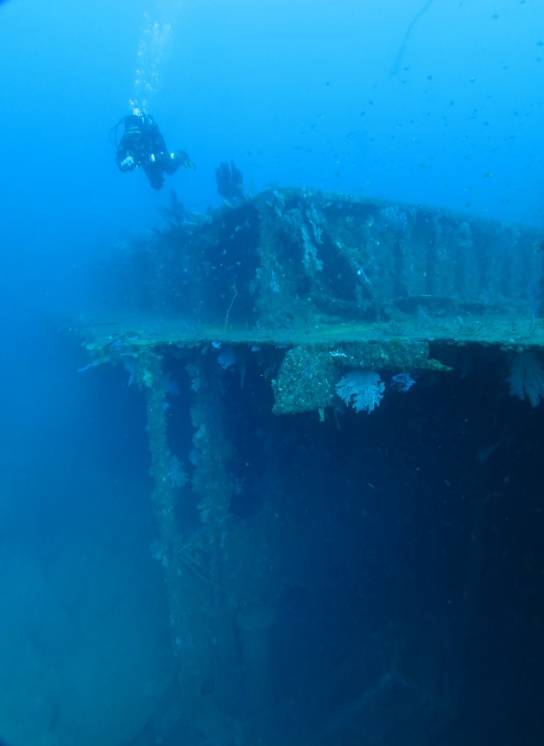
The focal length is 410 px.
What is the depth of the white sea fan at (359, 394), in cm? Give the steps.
Endpoints: (335, 389), (384, 389)
Actual size ≈ 31.9 cm
Apparent size = 384 − 335 = 49 px
Depth = focal length × actual size / apparent size = 410 × 31.9 / 49 = 266.9 cm
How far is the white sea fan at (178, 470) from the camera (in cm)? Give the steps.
Endpoints: (171, 456), (182, 487)
Actual size ≈ 37.6 cm
Apparent size = √((182 − 171)² + (487 − 456)²) = 33 px
Depth = focal length × actual size / apparent size = 410 × 37.6 / 33 = 467.2 cm
